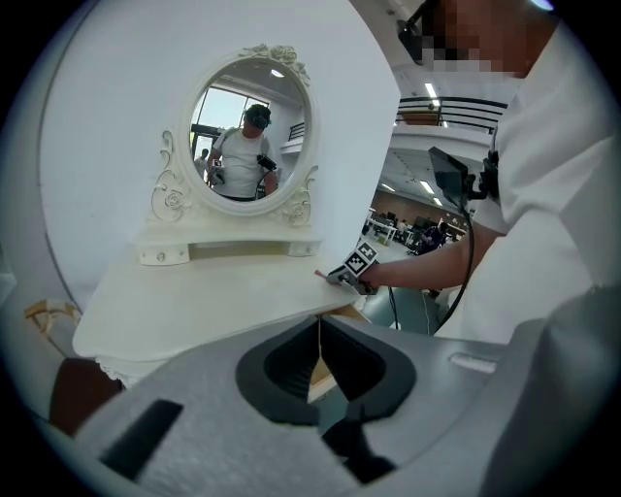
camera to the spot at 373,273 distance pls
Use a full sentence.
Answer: The spot at 373,273 lies at roughly 40.3 centimeters from the camera.
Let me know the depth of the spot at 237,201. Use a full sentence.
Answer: The z-distance from the camera to the spot at 237,201 is 53.2 centimeters.
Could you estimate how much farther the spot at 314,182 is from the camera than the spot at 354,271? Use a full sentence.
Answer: Measured from the camera, the spot at 314,182 sits behind the spot at 354,271 by 26.5 centimeters.
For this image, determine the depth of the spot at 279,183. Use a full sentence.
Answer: The range from the camera to the spot at 279,183 is 61.0 centimeters.
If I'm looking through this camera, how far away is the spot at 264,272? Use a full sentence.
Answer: The distance between the lens and the spot at 264,272 is 52.7 centimeters.
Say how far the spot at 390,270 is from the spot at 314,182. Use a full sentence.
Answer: Measured in 3D, the distance from the spot at 390,270 to the spot at 314,182 is 53.4 centimeters.
